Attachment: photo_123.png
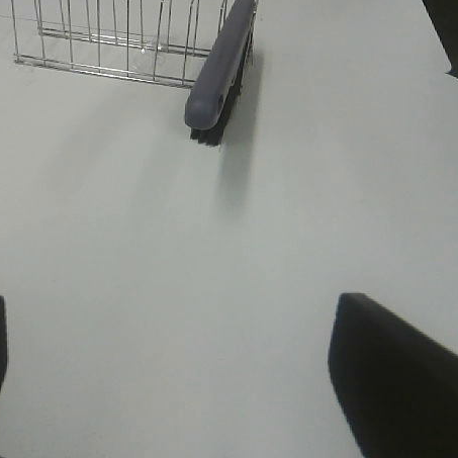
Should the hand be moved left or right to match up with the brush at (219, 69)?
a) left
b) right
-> b
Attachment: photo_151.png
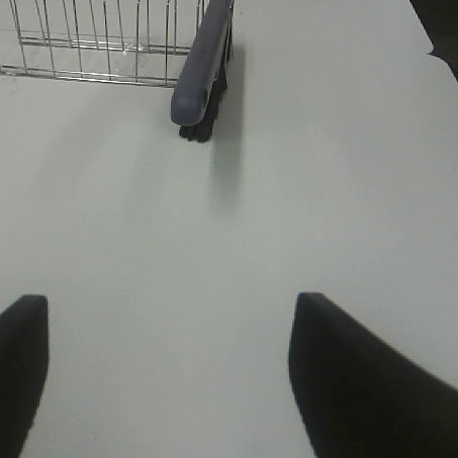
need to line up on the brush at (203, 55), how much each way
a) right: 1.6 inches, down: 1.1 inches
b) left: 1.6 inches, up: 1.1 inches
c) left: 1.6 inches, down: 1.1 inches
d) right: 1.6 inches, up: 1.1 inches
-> d
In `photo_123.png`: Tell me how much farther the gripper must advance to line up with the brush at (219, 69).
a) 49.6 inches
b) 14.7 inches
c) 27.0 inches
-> b
